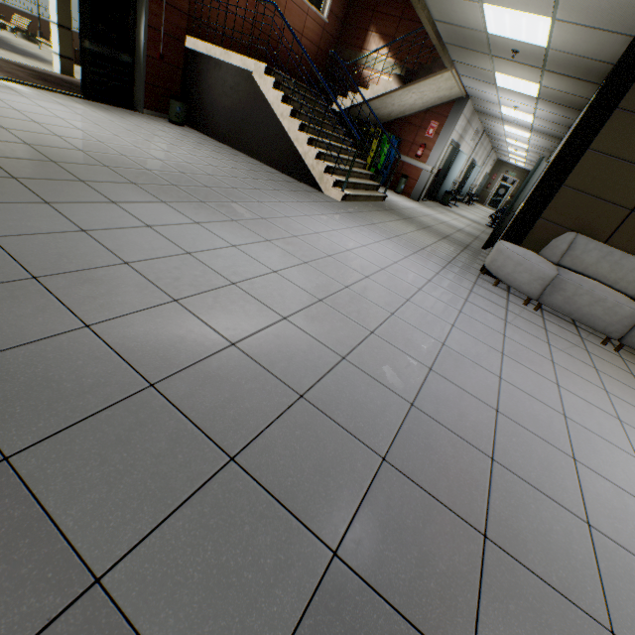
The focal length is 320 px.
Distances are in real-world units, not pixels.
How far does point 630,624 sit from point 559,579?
28cm

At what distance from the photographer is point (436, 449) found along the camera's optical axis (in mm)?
1670

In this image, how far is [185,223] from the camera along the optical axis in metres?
2.99

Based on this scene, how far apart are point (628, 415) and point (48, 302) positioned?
14.3 ft

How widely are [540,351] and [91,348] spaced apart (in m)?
3.87

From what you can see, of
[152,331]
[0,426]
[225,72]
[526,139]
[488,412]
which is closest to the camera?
[0,426]

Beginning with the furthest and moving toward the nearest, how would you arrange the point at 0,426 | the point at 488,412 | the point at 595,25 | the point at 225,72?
the point at 225,72 → the point at 595,25 → the point at 488,412 → the point at 0,426

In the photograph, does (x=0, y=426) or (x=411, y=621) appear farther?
(x=0, y=426)

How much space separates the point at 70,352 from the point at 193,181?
11.4 ft

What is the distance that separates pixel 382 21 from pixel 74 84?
9.24 metres

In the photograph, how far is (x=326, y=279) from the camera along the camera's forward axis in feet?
9.93

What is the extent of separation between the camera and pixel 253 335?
6.38 feet

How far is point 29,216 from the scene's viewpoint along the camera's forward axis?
2.20 m

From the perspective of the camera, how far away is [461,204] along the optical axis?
711 inches

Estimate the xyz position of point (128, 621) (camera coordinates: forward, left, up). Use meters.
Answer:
(0.81, 0.48, -0.78)

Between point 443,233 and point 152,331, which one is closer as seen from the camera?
point 152,331

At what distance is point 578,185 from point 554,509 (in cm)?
487

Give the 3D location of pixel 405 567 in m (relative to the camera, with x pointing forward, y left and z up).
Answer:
(1.14, -0.32, -0.90)

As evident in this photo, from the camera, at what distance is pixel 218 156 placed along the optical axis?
6.16m

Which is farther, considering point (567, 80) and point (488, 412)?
point (567, 80)

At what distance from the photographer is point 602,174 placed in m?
4.42

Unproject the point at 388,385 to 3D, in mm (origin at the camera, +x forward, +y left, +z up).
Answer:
(1989, -444, -426)

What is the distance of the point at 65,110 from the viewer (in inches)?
199
